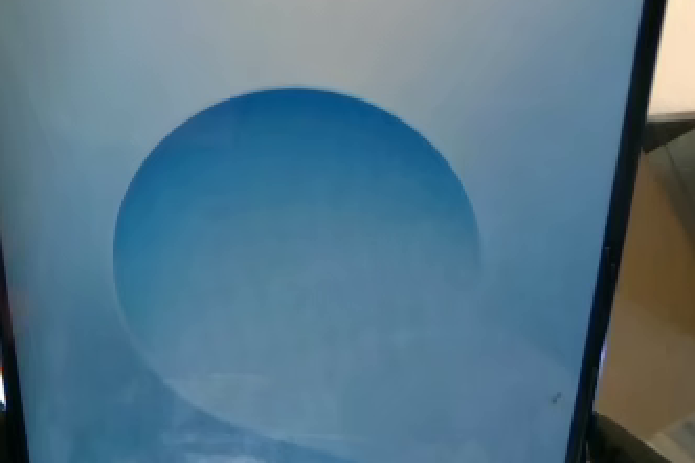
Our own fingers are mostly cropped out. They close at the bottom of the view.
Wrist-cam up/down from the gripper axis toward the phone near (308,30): up
